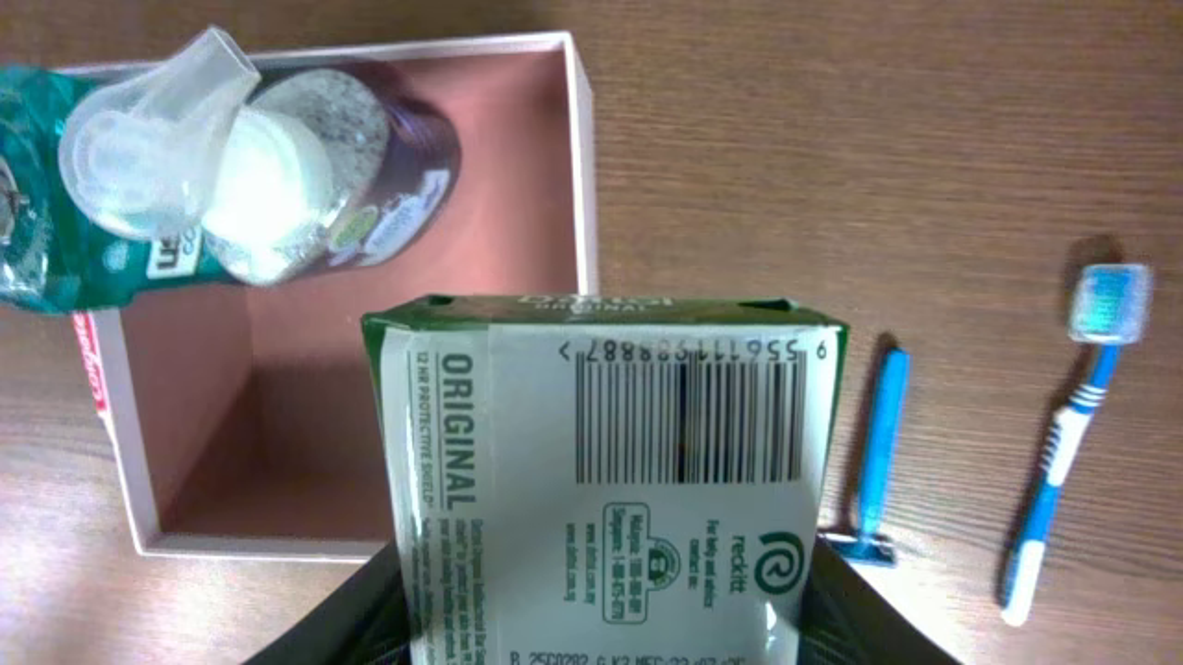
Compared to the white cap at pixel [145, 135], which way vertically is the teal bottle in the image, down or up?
down
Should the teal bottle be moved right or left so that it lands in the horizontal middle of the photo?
right
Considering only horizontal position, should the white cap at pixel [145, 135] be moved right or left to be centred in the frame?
right
